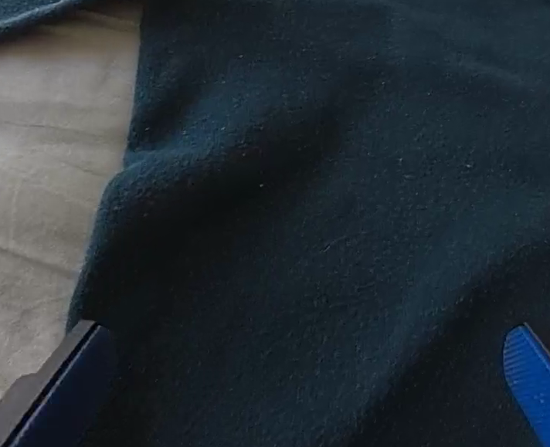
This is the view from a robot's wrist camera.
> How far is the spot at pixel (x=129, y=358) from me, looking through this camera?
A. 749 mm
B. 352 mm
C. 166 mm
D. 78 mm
C
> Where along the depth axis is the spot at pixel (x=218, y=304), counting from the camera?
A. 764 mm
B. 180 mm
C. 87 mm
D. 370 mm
B
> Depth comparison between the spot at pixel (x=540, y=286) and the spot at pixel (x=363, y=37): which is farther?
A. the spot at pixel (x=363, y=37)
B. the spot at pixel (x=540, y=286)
A
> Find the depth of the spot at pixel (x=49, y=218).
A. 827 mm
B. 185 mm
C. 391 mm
B
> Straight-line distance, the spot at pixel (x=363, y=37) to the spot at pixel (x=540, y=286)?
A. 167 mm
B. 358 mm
A
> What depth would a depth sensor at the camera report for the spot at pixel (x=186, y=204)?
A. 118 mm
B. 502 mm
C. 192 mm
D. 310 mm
C
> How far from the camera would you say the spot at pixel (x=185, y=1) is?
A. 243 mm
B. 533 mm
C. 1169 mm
A
